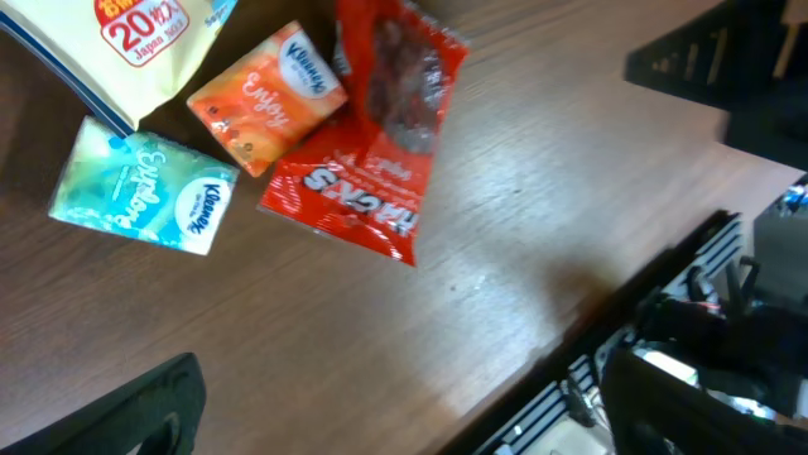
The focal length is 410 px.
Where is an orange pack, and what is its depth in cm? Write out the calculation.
Position in the image: (270, 99)
Edges: (220, 140), (318, 56)
Size in pixels = √((318 - 220)² + (140 - 56)²) = 129 px
Real size ≈ 7.3 cm
Depth = focal length · real size / size in pixels = 410 · 7.3 / 129 = 23.2 cm
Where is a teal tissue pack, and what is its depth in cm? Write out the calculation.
Position in the image: (144, 190)
Edges: (132, 236), (158, 136)
Size in pixels = √((158 - 132)² + (236 - 136)²) = 103 px
Real size ≈ 5.4 cm
Depth = focal length · real size / size in pixels = 410 · 5.4 / 103 = 21.5 cm
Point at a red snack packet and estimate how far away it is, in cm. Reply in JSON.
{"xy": [349, 182], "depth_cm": 24.1}
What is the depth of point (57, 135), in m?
0.209
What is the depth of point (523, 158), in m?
0.360
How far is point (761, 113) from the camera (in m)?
0.148
